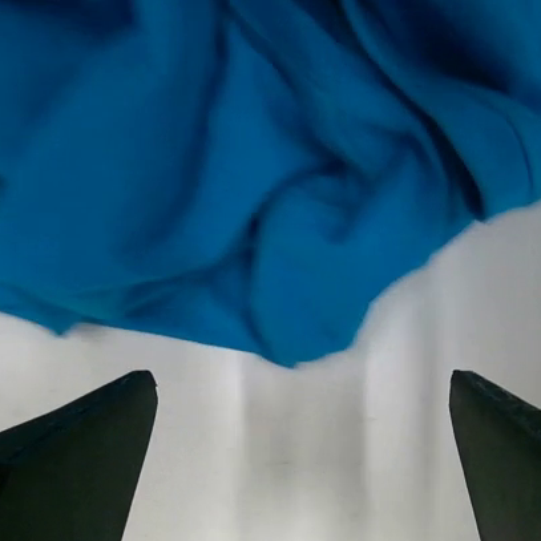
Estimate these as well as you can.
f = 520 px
Query: my fingertips and the blue cloth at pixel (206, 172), less than 4 centimeters apart?
Result: No
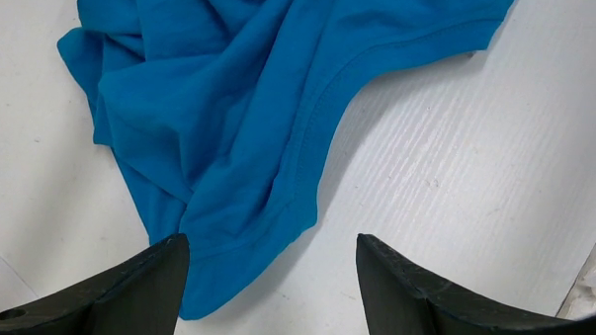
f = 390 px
Query: my fingertips and the blue cloth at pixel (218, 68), less than 20 centimeters apart?
Result: Yes
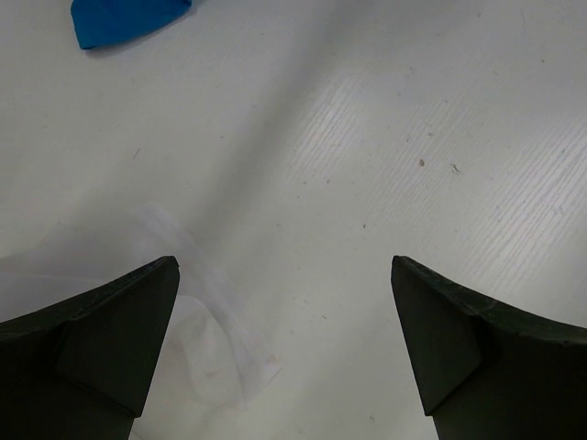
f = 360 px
Query: my fingertips and the blue cloth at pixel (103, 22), less than 50 centimeters apart?
Result: Yes
